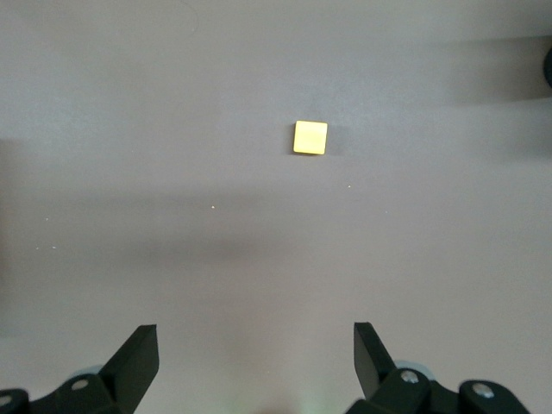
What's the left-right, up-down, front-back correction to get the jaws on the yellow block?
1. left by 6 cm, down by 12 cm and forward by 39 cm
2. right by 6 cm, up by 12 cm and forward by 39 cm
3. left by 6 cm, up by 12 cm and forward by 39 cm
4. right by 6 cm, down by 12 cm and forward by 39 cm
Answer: 2
